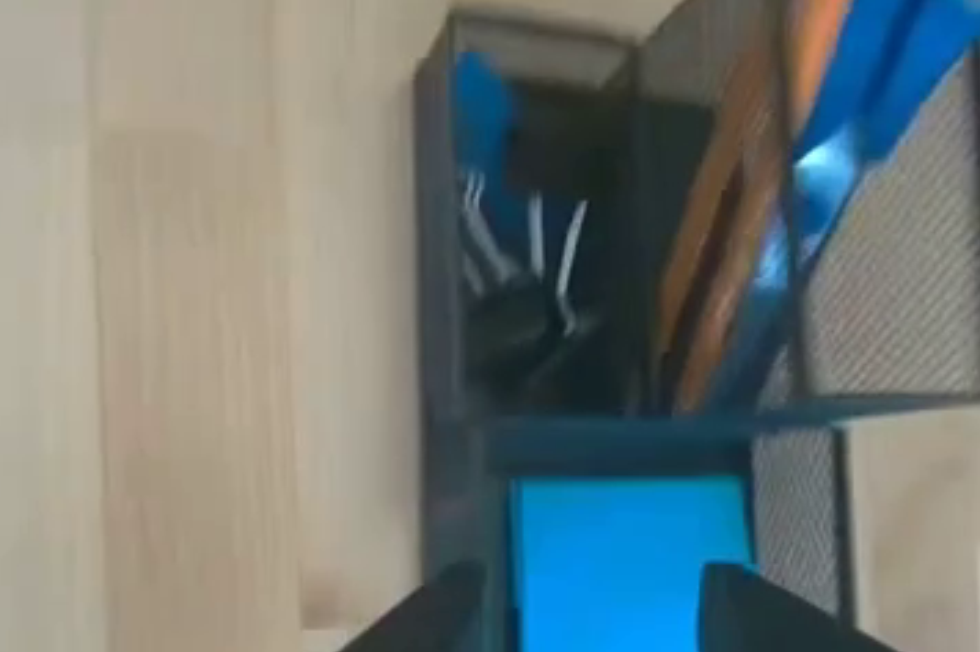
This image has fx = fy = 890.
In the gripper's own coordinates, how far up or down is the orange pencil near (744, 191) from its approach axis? 0.042 metres up
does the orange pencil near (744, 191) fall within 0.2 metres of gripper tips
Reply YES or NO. YES
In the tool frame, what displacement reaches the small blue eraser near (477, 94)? 0.023 metres to the left / 0.064 metres up / 0.160 metres forward
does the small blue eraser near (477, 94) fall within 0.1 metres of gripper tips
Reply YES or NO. NO
